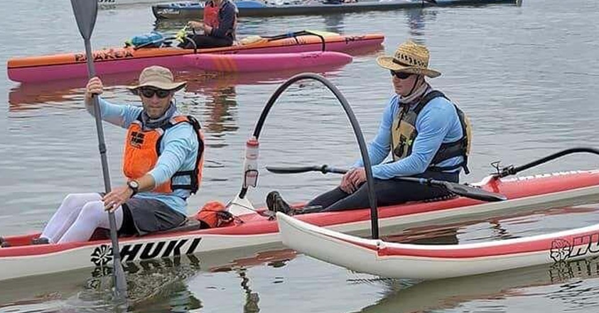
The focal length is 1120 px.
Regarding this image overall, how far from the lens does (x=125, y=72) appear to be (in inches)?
695

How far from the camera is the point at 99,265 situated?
25.9 ft

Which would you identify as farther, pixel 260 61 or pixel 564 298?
pixel 260 61

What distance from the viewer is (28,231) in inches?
380

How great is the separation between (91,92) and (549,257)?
142 inches

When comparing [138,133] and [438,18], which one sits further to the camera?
[438,18]

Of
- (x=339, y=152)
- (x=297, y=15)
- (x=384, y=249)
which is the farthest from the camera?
(x=297, y=15)

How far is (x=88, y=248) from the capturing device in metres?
7.81

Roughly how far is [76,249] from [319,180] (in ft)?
13.1

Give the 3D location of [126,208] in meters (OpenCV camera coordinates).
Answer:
(-1.20, 0.36, 7.81)

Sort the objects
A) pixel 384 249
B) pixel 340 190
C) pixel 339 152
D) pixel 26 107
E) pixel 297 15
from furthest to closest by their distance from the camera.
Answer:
pixel 297 15 > pixel 26 107 > pixel 339 152 > pixel 340 190 > pixel 384 249

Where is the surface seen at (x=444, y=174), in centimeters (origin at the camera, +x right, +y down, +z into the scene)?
(114, 15, 884)

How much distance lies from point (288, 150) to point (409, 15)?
1422 cm

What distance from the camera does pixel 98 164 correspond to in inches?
487

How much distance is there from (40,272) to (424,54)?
3.16 m

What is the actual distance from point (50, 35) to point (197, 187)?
1681cm

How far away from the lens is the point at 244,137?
13.8m

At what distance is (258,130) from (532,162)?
235cm

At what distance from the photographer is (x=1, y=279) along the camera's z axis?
25.4 ft

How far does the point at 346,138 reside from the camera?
13.5m

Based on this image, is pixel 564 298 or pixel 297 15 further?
pixel 297 15

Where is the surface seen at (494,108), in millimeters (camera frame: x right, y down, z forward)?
(2690, -655, 15430)

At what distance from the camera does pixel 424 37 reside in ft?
76.1
